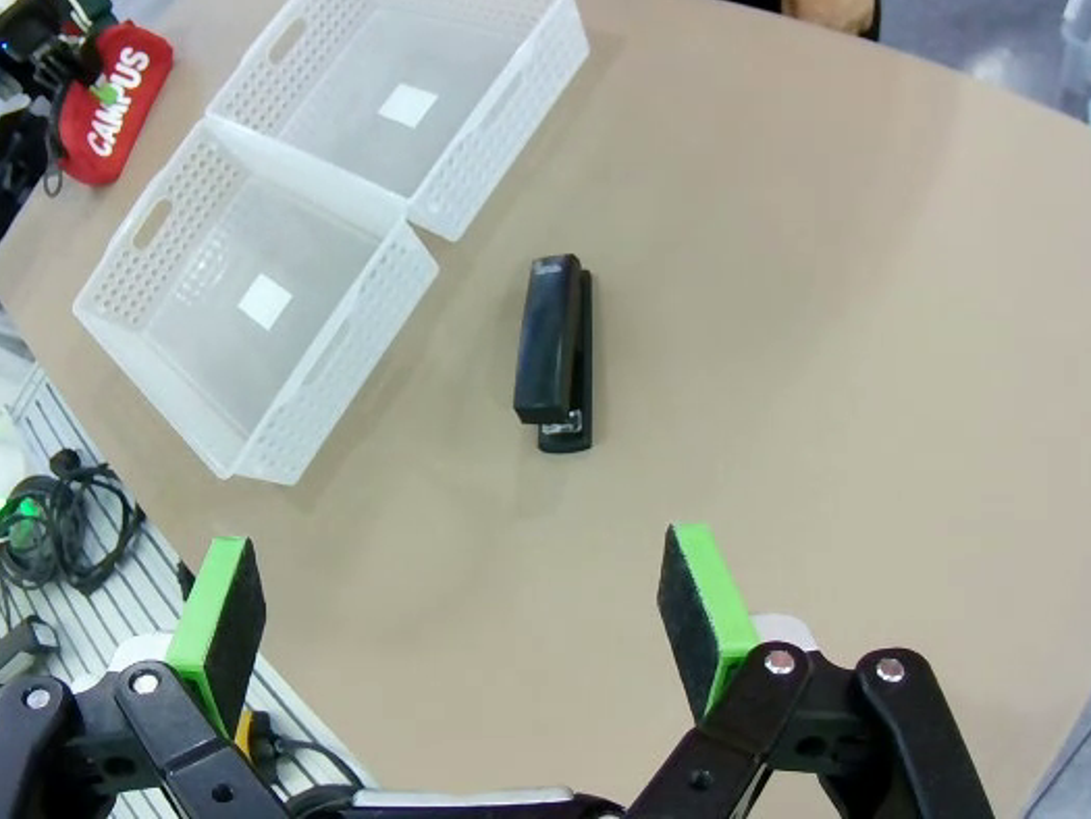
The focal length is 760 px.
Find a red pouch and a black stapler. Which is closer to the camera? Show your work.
Red pouch: at (104, 117), depth ≈ 81.1 cm
Black stapler: at (553, 383), depth ≈ 41.0 cm
Compare the depths: 41.0 < 81.1
Answer: black stapler
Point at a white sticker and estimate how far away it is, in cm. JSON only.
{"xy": [410, 102], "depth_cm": 63.2}
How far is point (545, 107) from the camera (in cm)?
55.4
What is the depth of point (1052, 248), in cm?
34.6
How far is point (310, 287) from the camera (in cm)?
59.9
